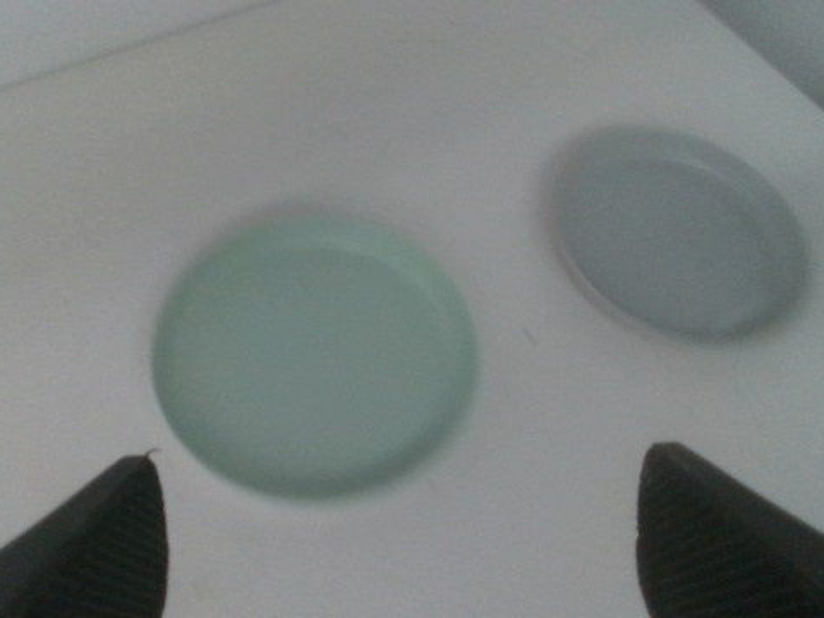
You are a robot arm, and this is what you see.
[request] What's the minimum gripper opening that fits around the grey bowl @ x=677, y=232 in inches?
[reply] About 7.6 in.
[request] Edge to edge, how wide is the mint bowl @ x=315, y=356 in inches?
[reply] About 7.8 in.
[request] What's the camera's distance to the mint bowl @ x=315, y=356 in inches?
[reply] About 18.9 in.
